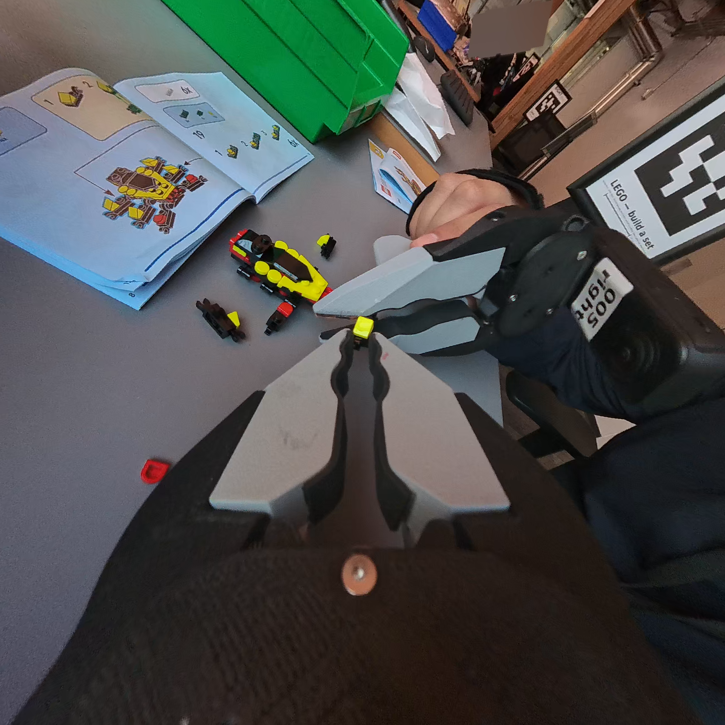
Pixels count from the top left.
The grey table at column 98, row 392 to the open instruction booklet at column 137, row 176, how far?
a: 6.9 centimeters b: 11.7 centimeters c: 4.0 centimeters
=> b: 11.7 centimeters
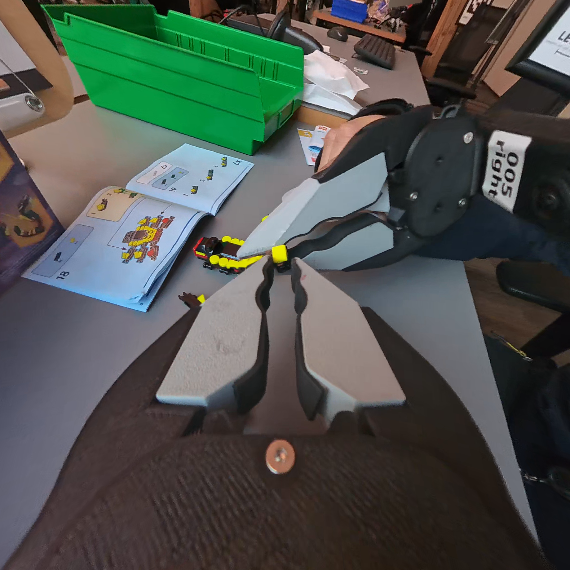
The open instruction booklet at column 130, row 230 to pixel column 19, row 26, how far?
a: 13.2 centimeters b: 20.5 centimeters
=> b: 20.5 centimeters
